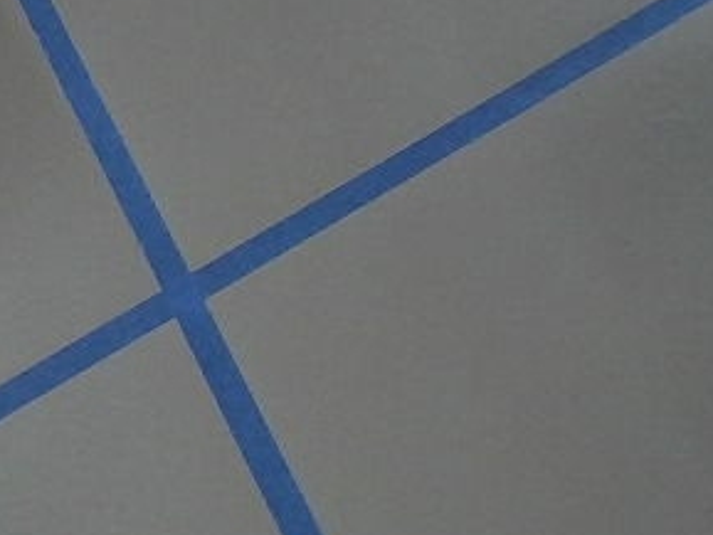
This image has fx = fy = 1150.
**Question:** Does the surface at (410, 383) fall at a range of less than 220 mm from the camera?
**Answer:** No

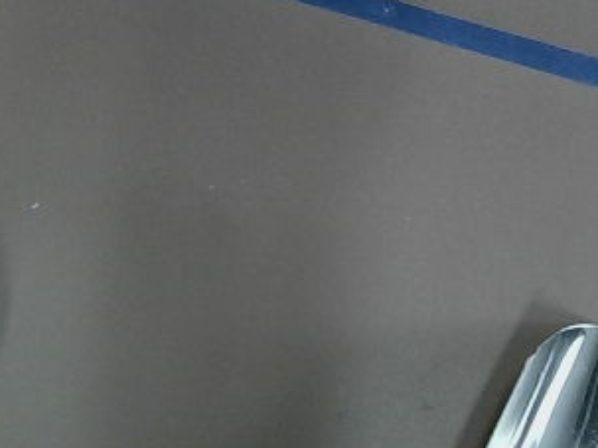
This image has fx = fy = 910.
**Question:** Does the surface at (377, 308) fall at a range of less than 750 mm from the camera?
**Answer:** Yes

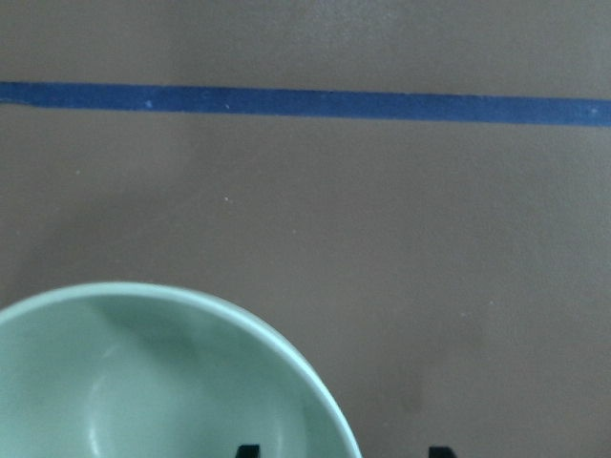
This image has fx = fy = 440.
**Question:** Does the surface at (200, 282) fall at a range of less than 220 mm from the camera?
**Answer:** Yes

